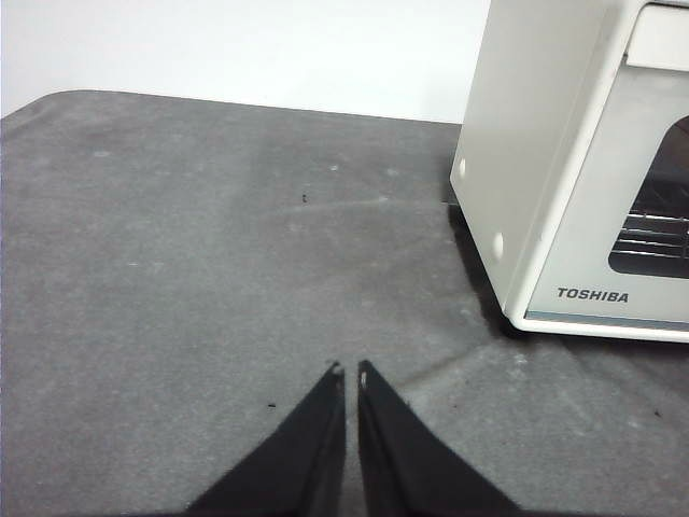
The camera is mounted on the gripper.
<question>Depth to the surface at (364,463), please.</question>
<answer>104 mm</answer>
<question>How far is the surface at (534,465) from me, looking through this camera?</question>
<answer>237 mm</answer>
<question>Compute the norm of the vector from the surface at (534,465) to the surface at (626,273).</question>
<answer>113 mm</answer>
